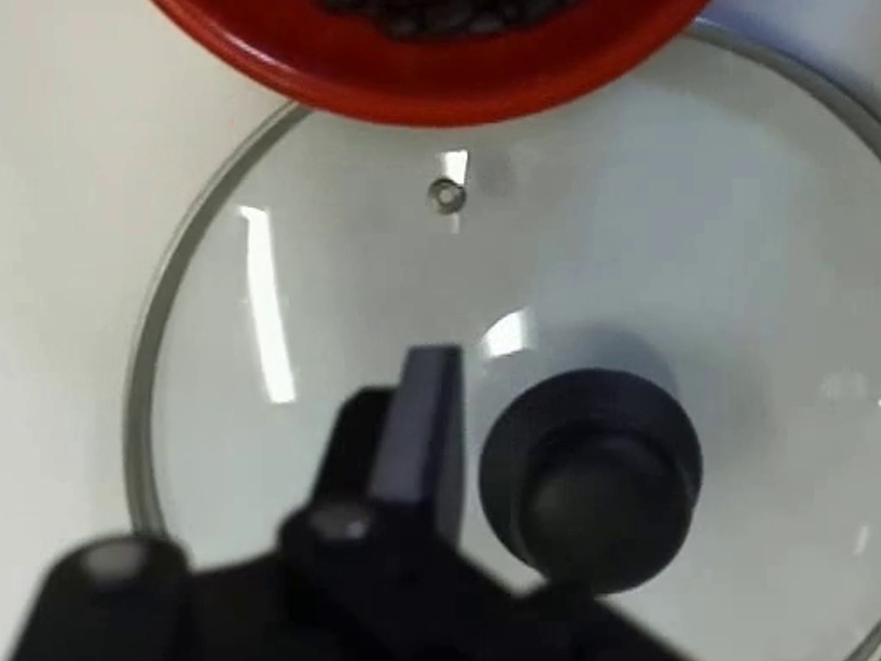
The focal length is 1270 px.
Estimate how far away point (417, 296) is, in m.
0.35
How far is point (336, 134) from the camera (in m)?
0.34
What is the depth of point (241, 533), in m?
0.36
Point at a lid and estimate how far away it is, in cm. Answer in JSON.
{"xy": [677, 244], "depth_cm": 35.9}
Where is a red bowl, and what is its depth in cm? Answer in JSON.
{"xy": [315, 54], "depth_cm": 28.8}
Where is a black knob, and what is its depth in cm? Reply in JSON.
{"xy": [592, 466], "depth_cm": 31.5}
